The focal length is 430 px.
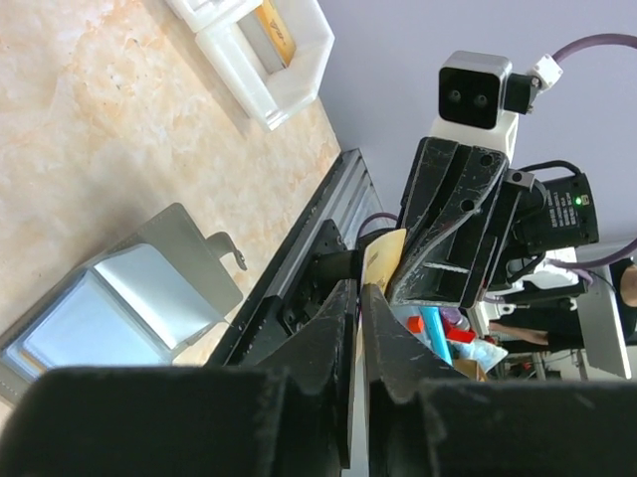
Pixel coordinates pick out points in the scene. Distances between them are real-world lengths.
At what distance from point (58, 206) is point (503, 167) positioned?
0.938 ft

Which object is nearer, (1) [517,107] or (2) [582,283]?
(1) [517,107]

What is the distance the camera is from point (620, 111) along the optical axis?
0.614 metres

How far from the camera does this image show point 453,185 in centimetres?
26.2

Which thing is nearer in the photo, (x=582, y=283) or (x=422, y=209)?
(x=422, y=209)

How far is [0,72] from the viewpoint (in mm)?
279

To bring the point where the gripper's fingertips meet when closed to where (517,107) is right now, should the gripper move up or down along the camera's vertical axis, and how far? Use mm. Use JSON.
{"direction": "up", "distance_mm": 104}

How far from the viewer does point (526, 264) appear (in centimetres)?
37.2

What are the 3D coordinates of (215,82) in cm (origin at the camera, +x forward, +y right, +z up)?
(46.0, -10.7, 16.3)

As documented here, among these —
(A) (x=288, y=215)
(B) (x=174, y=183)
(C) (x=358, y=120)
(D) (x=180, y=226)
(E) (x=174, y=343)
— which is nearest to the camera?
(D) (x=180, y=226)

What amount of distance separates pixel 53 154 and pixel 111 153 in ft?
0.146

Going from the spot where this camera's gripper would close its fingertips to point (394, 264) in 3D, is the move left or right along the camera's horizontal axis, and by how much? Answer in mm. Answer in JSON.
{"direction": "right", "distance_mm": 26}

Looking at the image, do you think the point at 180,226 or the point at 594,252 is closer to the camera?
the point at 180,226

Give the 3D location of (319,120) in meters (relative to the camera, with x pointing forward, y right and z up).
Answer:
(0.671, 0.004, 0.183)

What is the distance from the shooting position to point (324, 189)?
2.116 ft

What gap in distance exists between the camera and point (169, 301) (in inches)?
12.84

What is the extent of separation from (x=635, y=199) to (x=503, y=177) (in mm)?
614

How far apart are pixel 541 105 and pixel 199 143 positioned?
0.525m

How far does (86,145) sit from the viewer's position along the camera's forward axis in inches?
12.59

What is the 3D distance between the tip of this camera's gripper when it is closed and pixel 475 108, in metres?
0.188

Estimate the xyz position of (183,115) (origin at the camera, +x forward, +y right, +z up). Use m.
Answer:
(0.410, -0.124, 0.114)

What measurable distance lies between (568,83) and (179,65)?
54.6cm

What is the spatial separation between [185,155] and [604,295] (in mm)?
943

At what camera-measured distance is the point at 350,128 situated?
771mm

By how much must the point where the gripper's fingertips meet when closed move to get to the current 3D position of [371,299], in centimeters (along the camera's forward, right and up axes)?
(-2.8, 0.2, 0.2)

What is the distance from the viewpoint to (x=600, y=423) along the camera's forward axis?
0.095 feet

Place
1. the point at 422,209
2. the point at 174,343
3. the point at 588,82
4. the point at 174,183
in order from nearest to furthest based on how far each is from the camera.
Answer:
the point at 422,209, the point at 174,343, the point at 174,183, the point at 588,82
